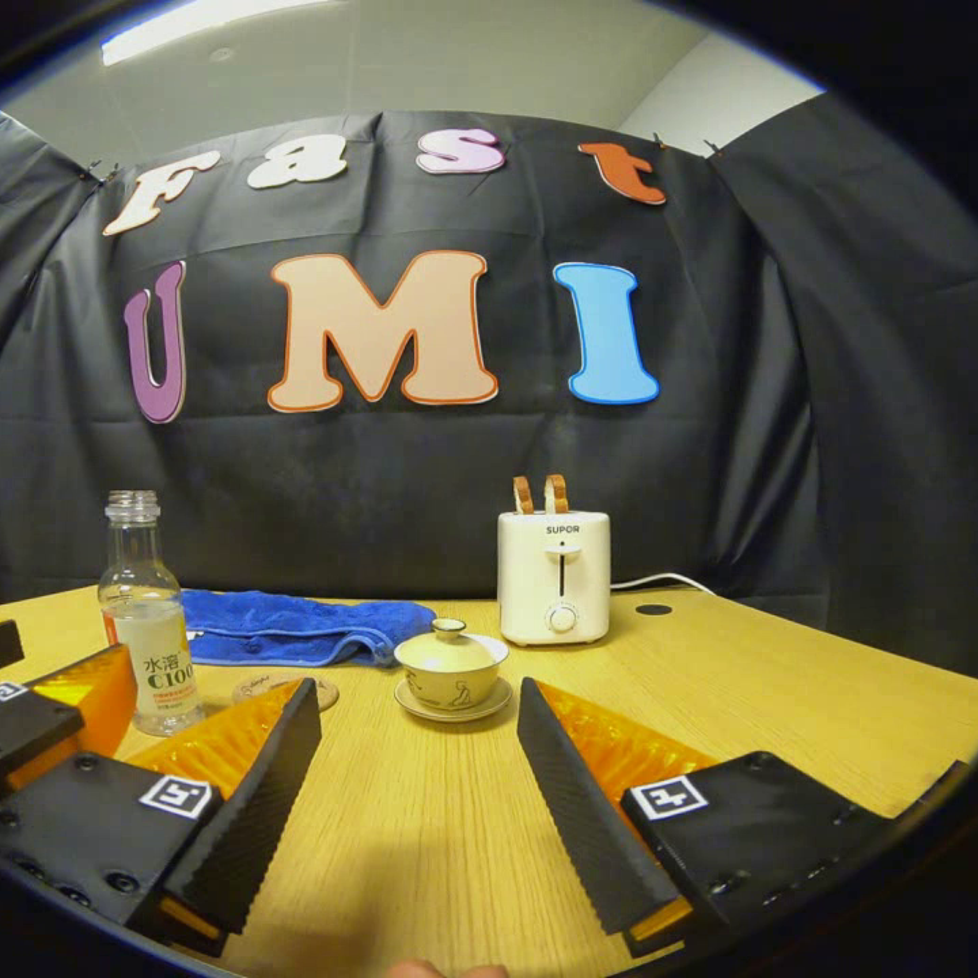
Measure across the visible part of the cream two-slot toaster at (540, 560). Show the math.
Real size ≈ 13.0 cm
Endpoints: (497, 560), (610, 560)
Size in pixels = 610 − 497 = 113 px
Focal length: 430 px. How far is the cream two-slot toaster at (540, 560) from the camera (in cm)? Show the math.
Distance from the camera = focal length × real size / size in pixels = 430 × 13.0 / 113 = 49.5 cm
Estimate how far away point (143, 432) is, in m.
0.68
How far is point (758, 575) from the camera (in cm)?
63.9
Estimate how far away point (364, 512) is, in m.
0.70
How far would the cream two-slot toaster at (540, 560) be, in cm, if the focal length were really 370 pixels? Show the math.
Distance from the camera = focal length × real size / size in pixels = 370 × 13.0 / 113 = 42.6 cm
